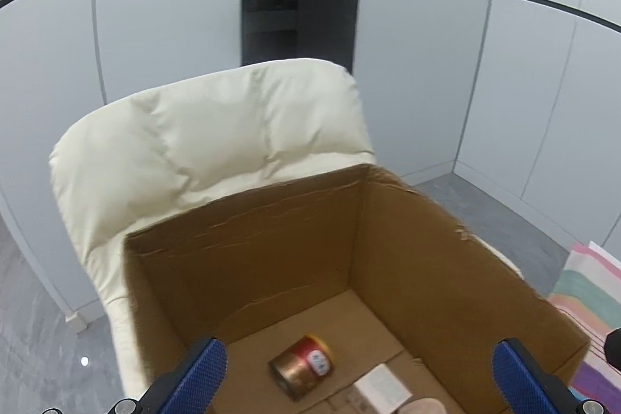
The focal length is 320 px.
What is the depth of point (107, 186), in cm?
30.1
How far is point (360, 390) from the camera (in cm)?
31.6
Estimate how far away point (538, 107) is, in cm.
114.1
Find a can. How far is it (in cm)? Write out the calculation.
Position in the image: (307, 362)
Edges: (289, 347), (317, 384)
Apparent size = sqrt((317 - 289)**2 + (384 - 347)**2) = 46 px
Physical size ~ 5.2 cm
Depth = focal length * physical size / apparent size = 320 * 5.2 / 46 = 36.2 cm
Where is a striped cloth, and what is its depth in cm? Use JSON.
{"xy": [597, 292], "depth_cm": 47.2}
